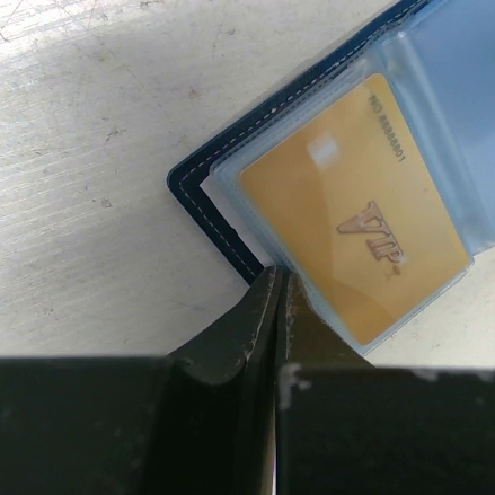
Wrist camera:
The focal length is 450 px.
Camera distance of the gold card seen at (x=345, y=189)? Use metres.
Around 0.14 metres

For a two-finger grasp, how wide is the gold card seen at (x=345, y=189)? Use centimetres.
Around 5 centimetres

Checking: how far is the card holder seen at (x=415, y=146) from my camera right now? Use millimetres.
Around 145 millimetres

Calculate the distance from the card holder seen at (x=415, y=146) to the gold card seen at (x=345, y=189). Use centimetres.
Around 3 centimetres

